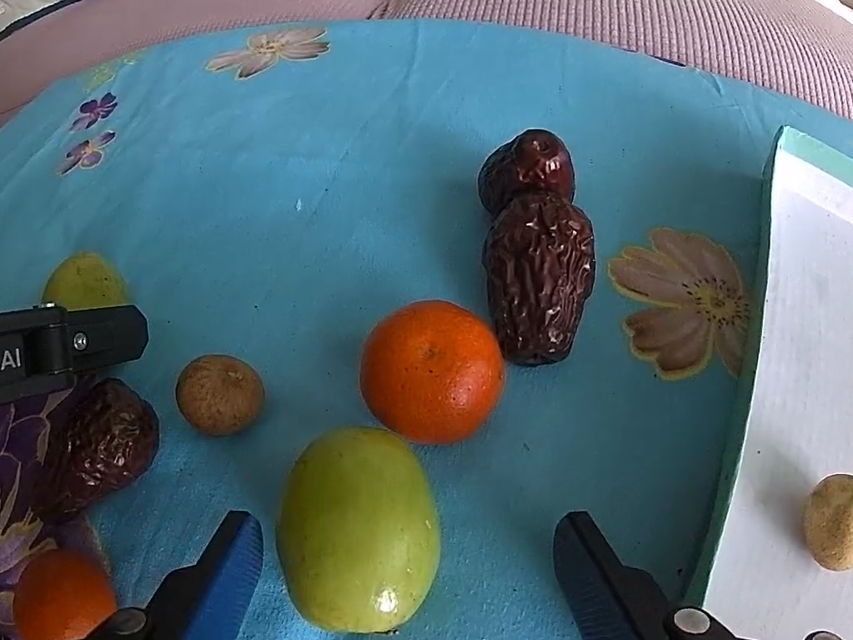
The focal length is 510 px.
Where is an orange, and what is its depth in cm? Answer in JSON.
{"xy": [431, 365], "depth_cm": 12.6}
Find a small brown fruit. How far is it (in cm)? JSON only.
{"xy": [218, 395], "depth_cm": 13.9}
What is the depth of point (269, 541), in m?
0.13
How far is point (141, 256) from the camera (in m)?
0.20
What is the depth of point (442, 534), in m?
0.13
